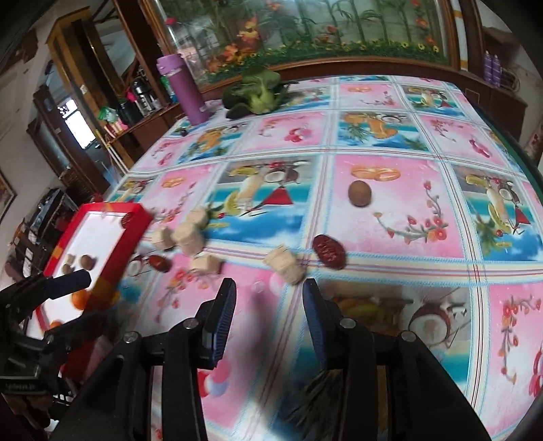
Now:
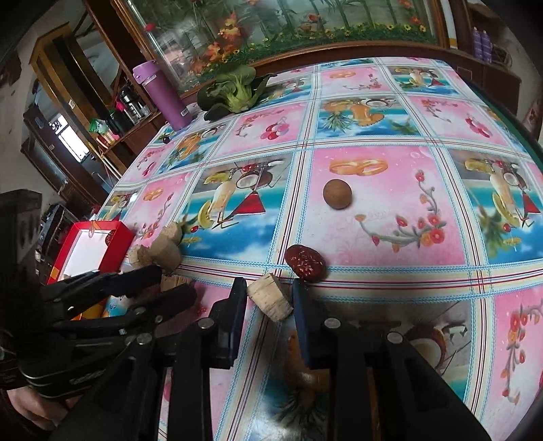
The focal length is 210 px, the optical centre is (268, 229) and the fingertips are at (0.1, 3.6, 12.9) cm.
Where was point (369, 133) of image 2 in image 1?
[384, 145]
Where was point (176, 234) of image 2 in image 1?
[203, 218]
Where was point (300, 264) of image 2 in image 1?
[324, 250]
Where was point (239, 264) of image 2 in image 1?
[269, 247]
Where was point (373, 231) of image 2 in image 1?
[388, 226]
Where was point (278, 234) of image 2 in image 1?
[306, 223]
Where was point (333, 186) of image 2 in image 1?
[356, 186]
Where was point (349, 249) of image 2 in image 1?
[369, 239]
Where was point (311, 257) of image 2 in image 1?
[334, 246]
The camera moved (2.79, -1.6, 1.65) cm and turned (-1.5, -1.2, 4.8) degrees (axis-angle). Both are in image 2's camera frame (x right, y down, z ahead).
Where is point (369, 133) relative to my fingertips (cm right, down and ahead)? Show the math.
In image 1: (384, 145)
Lens distortion: too large to triangulate
Depth ~ 19.1 cm
Right of the camera ~ 10.9 cm
Down from the camera ~ -10.4 cm
From the fingertips = (right, down, depth) - fingertips = (10.9, -10.4, 19.1) - (0.1, 3.6, 12.9) = (10.8, -14.0, 6.2) cm
Would the fingertips close on that exact spot? no
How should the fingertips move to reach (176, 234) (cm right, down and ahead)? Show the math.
In image 1: (203, 218)
Lens distortion: too large to triangulate
Depth ~ 19.2 cm
Right of the camera ~ -9.1 cm
Down from the camera ~ 0.5 cm
From the fingertips = (right, down, depth) - fingertips = (-9.1, 0.5, 19.2) - (0.1, 3.6, 12.9) = (-9.2, -3.1, 6.3) cm
Would the fingertips close on that exact spot? no
